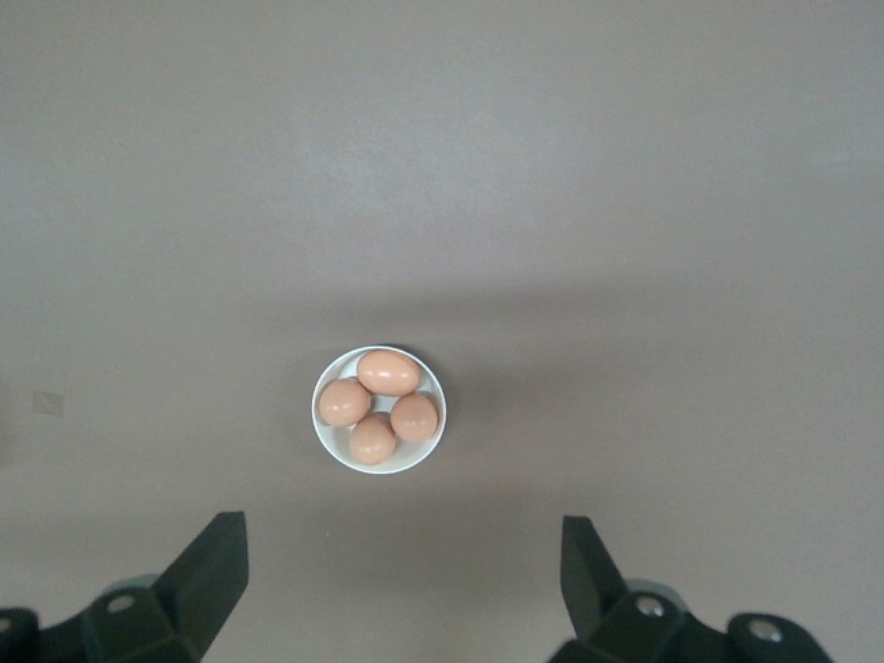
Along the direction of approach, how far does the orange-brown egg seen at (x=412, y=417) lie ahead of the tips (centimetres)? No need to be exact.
30 cm.
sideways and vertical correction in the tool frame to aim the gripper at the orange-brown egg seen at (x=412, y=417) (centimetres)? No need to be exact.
Left 2 cm and down 5 cm.
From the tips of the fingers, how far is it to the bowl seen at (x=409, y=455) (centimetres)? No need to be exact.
33 cm.
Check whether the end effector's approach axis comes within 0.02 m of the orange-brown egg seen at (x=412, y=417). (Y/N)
N.
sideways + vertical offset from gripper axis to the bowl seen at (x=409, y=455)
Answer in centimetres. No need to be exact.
Left 2 cm and down 9 cm.
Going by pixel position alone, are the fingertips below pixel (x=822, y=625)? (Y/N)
N.
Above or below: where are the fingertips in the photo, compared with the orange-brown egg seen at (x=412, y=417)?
Below.
